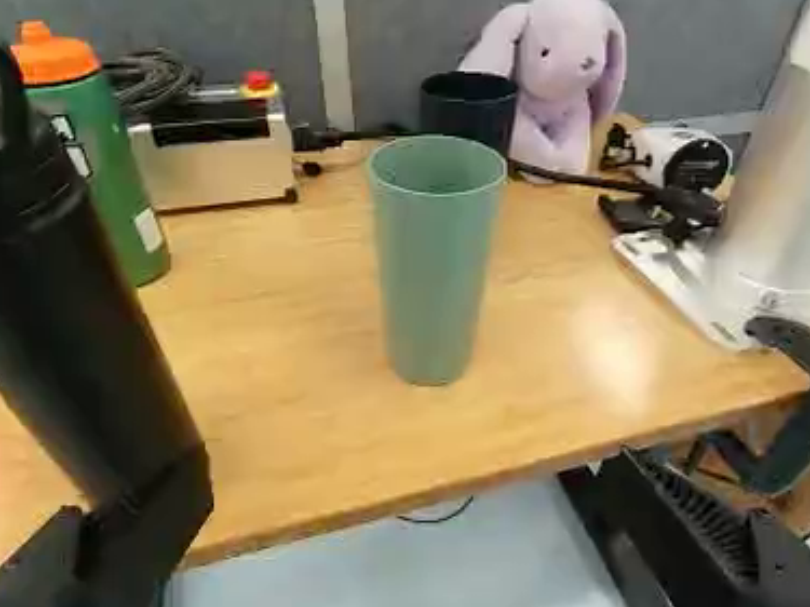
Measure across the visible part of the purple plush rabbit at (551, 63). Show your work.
Actual size ~ 19.0 cm
Edges: (516, 3), (593, 135)
Apparent size = sqrt((593 - 516)**2 + (135 - 3)**2) = 153 px
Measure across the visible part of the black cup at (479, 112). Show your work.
Actual size ~ 7.9 cm
Edges: (419, 103), (513, 118)
Apparent size = sqrt((513 - 419)**2 + (118 - 103)**2) = 95 px
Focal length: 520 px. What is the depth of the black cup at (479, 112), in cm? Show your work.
Distance from the camera = focal length * actual size / apparent size = 520 * 7.9 / 95 = 43.2 cm
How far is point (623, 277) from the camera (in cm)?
51.6
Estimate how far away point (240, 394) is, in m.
0.40
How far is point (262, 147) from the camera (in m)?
0.57
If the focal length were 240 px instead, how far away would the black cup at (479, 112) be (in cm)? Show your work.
Distance from the camera = focal length * actual size / apparent size = 240 * 7.9 / 95 = 20.0 cm
